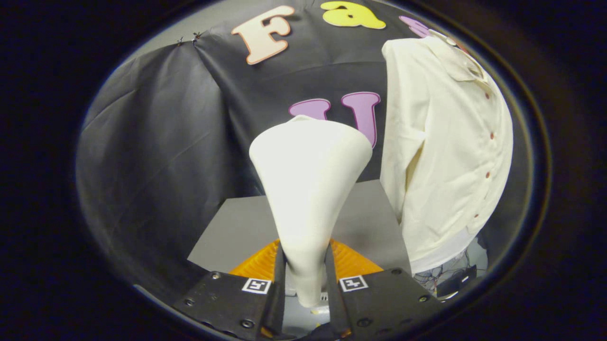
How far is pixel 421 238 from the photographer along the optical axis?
0.260 metres

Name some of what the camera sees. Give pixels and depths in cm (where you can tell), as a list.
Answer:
- grey counter [237, 227]: 35.7 cm
- steamer [308, 189]
- shirt [446, 156]

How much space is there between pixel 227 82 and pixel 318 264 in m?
0.633

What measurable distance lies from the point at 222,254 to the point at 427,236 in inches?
19.06

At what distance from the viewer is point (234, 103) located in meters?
0.463

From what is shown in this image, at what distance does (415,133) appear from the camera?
0.175 meters

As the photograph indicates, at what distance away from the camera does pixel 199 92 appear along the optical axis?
0.386 m

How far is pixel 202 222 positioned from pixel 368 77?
86.5cm

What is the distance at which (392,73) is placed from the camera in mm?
153

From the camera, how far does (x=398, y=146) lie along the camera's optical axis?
220mm

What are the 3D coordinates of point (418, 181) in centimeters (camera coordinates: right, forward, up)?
(18.7, 21.1, -0.8)

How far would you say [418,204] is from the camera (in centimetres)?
22.7

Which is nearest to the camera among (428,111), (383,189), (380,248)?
(428,111)

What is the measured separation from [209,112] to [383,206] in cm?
63.3

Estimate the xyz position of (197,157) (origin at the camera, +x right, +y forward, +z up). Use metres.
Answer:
(-0.408, 0.477, 0.085)

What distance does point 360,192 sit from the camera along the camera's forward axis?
36.0 cm

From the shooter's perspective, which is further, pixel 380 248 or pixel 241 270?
pixel 380 248

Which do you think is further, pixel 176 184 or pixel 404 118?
pixel 176 184
